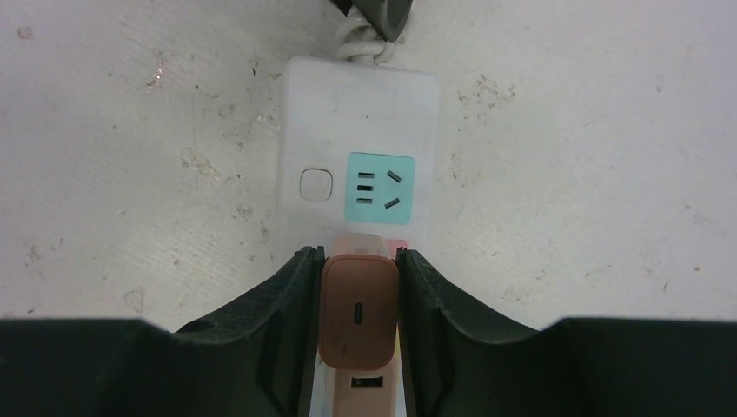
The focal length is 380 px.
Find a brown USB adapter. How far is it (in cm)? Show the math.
Position in the image: (359, 288)
Edges: (355, 369), (361, 254)
Apparent span = sqrt((361 - 355)**2 + (369 - 254)**2) = 115 px
Physical span ~ 3.9 cm
Distance = focal length * physical span / apparent span = 380 * 3.9 / 115 = 12.9 cm
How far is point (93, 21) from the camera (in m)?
0.189
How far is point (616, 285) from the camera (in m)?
0.258
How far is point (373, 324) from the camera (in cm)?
12.5
